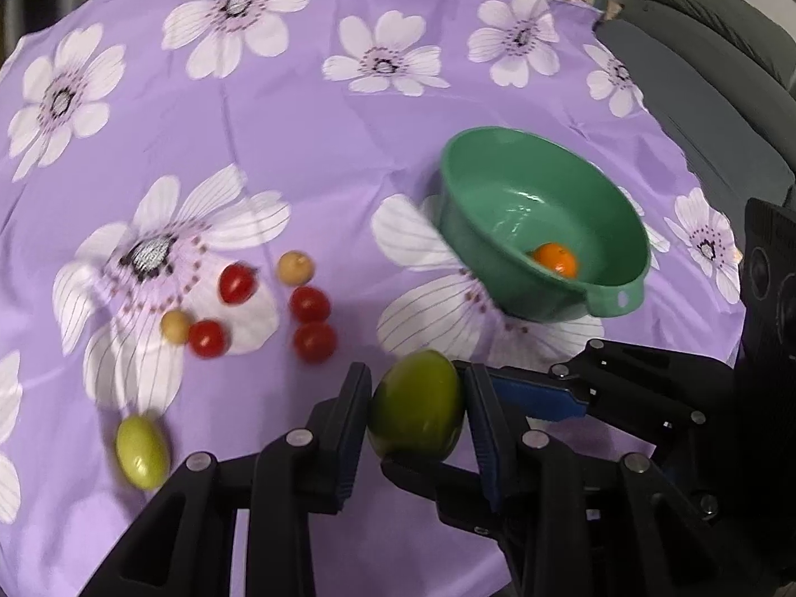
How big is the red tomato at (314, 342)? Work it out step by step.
True size ≈ 2.7 cm
Opposite edges: (314, 321), (314, 363)
Apparent size = 363 − 321 = 42 px
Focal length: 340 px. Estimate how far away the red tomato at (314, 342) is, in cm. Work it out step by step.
Depth = focal length × true size / apparent size = 340 × 2.7 / 42 = 21.9 cm
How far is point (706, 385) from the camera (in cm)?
10.2
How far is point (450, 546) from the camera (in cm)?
16.1
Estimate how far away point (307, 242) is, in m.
0.261
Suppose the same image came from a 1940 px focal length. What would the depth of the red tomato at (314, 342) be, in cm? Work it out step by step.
Depth = focal length × true size / apparent size = 1940 × 2.7 / 42 = 124.7 cm
